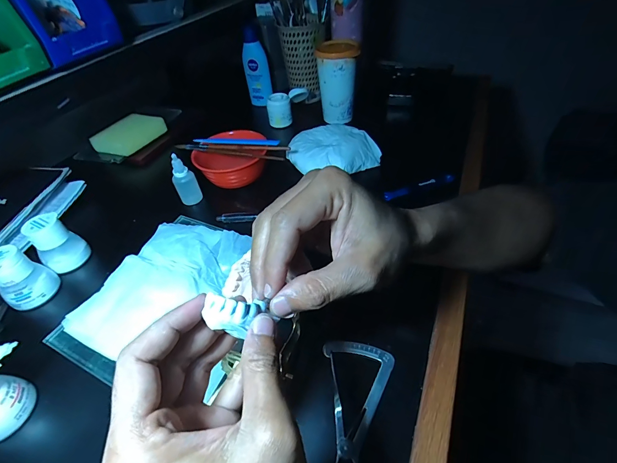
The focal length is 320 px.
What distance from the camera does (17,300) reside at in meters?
0.348

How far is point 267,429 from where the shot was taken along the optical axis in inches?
5.64

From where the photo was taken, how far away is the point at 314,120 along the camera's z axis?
695mm

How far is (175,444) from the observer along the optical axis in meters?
0.142

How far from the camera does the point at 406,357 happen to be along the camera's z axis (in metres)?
0.287

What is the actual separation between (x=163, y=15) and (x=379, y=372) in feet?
1.908

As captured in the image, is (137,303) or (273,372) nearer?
(273,372)

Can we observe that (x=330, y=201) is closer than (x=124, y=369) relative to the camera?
No

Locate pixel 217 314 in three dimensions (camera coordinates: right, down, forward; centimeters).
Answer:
(-5.1, 4.6, 18.0)

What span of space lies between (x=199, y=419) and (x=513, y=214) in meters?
0.308

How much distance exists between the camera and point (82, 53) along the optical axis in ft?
1.237

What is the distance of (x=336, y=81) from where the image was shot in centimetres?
54.9

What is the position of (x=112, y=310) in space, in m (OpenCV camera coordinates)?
(-0.199, 0.080, 0.328)

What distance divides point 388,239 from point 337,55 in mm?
429

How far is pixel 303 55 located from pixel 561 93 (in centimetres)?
68.1

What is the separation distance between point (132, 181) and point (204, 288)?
370 millimetres

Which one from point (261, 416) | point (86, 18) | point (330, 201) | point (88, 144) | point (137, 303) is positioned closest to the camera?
point (261, 416)

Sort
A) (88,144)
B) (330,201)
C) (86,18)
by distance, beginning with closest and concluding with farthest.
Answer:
(330,201)
(86,18)
(88,144)

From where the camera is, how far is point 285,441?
0.468ft

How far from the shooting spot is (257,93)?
2.200ft

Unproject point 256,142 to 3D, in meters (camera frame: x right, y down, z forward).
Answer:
(-0.077, -0.132, 0.477)

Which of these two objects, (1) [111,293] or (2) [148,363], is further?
(1) [111,293]

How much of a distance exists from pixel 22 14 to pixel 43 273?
0.270 m
